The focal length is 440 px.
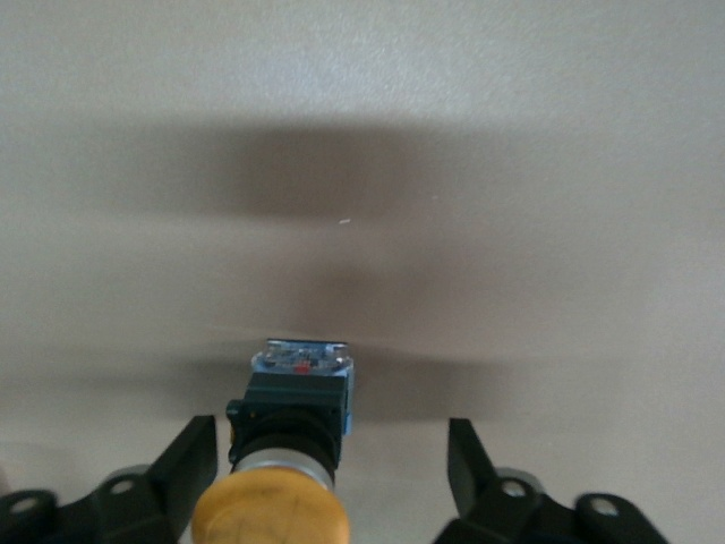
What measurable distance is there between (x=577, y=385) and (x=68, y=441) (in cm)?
21.4

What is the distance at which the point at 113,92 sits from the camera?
142mm

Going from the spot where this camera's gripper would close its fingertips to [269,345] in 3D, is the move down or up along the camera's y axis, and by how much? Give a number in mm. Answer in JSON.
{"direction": "up", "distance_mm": 32}

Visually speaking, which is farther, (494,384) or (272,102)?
(494,384)

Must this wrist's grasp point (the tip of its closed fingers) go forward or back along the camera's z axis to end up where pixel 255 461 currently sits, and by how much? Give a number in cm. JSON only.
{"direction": "back", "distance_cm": 5.5}

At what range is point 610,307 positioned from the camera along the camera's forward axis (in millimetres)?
170

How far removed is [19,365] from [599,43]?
0.793 feet

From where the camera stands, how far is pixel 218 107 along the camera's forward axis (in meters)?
0.144

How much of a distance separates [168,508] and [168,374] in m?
0.068

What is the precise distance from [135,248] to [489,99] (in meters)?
0.135

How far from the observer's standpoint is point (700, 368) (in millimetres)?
180

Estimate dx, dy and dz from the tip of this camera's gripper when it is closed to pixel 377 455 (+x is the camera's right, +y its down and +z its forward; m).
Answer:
(0.016, 0.019, 0.025)

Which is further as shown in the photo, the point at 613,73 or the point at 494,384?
the point at 494,384

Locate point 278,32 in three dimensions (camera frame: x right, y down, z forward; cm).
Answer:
(-2.8, -7.6, 13.8)

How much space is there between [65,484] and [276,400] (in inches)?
5.06

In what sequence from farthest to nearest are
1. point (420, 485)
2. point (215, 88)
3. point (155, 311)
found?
1. point (420, 485)
2. point (155, 311)
3. point (215, 88)

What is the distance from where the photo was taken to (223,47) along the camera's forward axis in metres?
0.139

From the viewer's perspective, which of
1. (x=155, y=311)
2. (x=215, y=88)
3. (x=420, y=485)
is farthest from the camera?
(x=420, y=485)

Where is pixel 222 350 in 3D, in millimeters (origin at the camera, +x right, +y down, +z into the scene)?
(-56, 30, 171)

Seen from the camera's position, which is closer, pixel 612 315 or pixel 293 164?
pixel 293 164

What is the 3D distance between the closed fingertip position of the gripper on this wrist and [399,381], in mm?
32

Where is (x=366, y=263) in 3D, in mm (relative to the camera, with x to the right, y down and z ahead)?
(0, -4, 162)

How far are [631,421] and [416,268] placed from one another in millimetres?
118

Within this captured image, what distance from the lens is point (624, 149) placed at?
0.151 m

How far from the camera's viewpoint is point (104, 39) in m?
0.137

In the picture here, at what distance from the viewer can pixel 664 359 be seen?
0.584ft

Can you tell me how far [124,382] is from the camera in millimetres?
175
